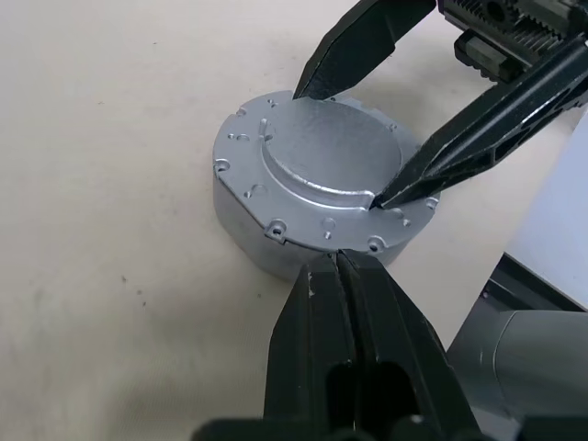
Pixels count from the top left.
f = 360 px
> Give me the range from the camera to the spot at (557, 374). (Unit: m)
0.266 m or so.
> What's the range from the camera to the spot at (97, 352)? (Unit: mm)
Around 107 mm.
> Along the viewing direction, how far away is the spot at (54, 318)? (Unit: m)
0.111 m.
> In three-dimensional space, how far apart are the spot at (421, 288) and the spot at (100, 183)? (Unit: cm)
About 13.0 cm apart.
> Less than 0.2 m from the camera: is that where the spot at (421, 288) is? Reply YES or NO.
YES.
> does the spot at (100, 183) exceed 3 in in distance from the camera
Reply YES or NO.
YES.
